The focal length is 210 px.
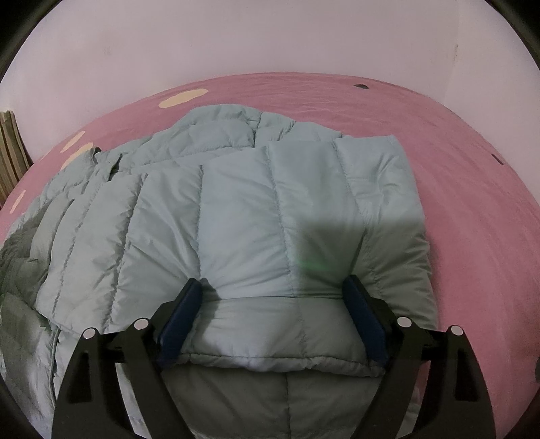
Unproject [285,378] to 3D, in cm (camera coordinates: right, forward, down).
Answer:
(0.6, 8.0, 7.2)

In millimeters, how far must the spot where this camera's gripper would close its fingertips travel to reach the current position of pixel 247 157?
90

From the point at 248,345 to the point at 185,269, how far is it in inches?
2.10

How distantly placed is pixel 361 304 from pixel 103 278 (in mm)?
145

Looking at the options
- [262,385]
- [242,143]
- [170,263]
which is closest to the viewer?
[262,385]

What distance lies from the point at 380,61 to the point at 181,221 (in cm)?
65.8

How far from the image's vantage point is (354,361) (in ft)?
0.24

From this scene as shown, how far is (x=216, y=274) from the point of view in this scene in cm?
10.4

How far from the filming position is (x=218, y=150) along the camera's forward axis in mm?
177

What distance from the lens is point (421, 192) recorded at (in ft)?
0.53

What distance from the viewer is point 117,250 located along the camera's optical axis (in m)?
0.11

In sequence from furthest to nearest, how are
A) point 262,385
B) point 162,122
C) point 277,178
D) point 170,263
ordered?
1. point 162,122
2. point 277,178
3. point 170,263
4. point 262,385

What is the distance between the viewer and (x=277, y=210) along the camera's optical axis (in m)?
0.12

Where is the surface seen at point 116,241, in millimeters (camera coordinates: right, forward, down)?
(-104, 111, 10)

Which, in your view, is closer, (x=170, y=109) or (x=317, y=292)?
(x=317, y=292)

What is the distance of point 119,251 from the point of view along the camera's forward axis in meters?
0.11

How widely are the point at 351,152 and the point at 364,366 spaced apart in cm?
13.7

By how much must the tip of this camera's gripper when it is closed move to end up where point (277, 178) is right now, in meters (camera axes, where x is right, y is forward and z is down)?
(0.002, 0.000, -0.067)

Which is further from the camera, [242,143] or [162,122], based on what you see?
[162,122]

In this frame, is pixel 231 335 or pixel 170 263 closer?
pixel 231 335

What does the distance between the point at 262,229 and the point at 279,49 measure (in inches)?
21.85

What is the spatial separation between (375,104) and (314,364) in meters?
0.39

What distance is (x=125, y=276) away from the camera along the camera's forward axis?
98mm

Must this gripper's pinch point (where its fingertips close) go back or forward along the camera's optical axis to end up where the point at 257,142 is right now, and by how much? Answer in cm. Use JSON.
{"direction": "forward", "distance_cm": 5.4}

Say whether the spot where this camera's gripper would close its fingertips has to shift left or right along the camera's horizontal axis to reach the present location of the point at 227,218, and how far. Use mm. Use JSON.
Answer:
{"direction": "left", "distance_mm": 27}

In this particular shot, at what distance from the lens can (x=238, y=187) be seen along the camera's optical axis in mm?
131

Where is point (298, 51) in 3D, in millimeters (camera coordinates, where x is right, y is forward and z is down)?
(68, 409, -465)
